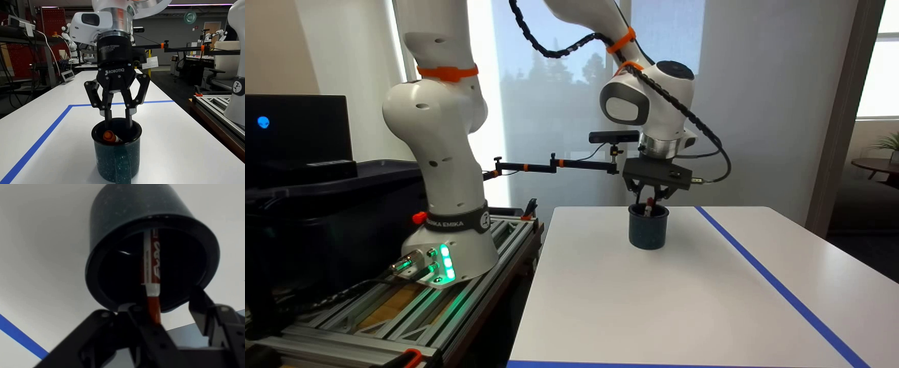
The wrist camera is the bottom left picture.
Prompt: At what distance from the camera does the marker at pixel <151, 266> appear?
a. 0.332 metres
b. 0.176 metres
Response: b. 0.176 metres

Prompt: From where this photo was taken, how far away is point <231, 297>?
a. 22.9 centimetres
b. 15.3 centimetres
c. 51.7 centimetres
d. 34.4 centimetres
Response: d. 34.4 centimetres

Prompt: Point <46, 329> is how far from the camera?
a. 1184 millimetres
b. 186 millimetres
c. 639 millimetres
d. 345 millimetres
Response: d. 345 millimetres

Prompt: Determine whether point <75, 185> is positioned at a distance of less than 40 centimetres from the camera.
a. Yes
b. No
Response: a. Yes

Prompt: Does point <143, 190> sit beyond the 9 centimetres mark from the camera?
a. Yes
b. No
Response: a. Yes

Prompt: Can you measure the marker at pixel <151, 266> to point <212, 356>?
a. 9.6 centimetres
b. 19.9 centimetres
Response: a. 9.6 centimetres

